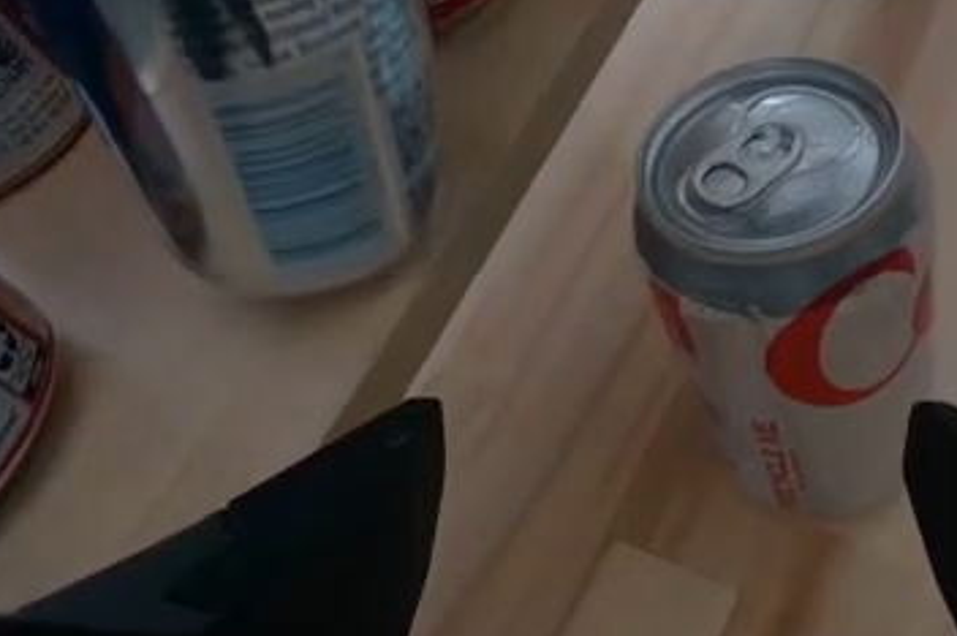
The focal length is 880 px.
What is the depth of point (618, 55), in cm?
41.4
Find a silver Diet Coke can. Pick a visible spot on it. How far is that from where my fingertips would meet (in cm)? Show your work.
Where the fingertips would meet: at (683, 446), depth ≈ 11.0 cm
Silver Diet Coke can: at (787, 286), depth ≈ 17.0 cm
Forward = object depth − fingertip depth = 17.0 − 11.0 = 6.0 cm
Right of the fingertips ≈ 2.6 cm
Down from the fingertips ≈ -2.0 cm
Straight-line distance = √(forward² + right² + down²) = √(6.0² + 2.6² + (-2.0)²) = 6.8 cm
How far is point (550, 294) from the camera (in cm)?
33.9
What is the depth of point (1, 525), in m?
0.15
